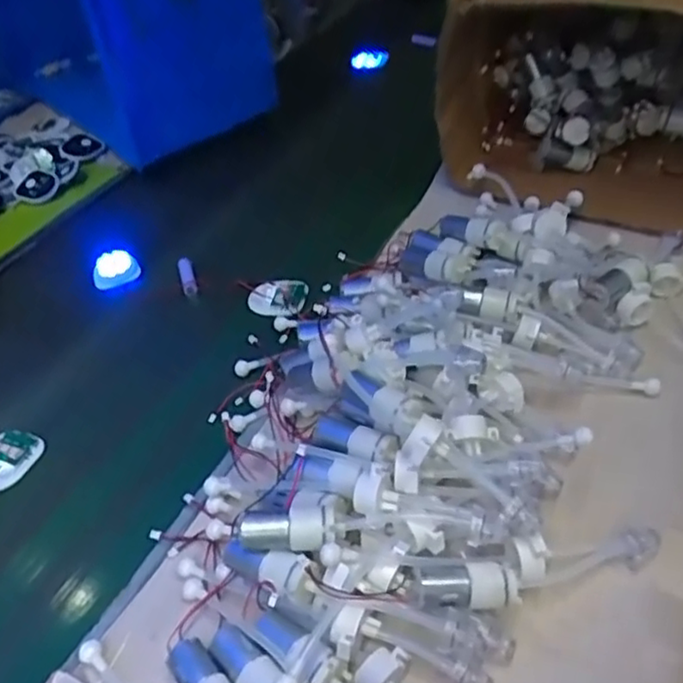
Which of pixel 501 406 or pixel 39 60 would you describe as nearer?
pixel 501 406

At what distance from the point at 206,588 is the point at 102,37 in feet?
2.106

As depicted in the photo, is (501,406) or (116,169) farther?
(116,169)

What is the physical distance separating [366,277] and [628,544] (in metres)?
0.323

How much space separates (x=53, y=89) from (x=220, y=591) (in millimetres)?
1104

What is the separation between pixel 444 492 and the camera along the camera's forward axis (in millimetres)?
452

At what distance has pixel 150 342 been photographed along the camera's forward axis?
0.672 metres

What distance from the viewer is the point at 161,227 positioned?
2.528 ft

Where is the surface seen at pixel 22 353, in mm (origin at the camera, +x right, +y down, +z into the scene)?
(-317, 12, 684)

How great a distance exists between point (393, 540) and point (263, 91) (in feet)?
2.229

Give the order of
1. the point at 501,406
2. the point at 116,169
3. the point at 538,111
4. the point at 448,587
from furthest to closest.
the point at 116,169, the point at 538,111, the point at 501,406, the point at 448,587

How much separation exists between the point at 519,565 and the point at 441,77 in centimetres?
49.6

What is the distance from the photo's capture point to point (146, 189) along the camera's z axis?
0.810 meters

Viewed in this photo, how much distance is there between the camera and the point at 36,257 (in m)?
0.790

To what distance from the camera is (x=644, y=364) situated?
53.8 centimetres

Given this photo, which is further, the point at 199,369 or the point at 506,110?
the point at 506,110

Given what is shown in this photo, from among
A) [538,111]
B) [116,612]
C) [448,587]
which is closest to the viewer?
[448,587]

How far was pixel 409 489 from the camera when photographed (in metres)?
0.431

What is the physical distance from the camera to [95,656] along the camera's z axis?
0.424 metres

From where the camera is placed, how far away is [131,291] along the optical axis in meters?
0.735

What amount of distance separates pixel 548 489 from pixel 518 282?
192mm

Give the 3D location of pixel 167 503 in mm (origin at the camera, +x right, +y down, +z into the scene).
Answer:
(-142, 132, 558)

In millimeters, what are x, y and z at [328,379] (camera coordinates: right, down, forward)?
(-10, 28, 509)
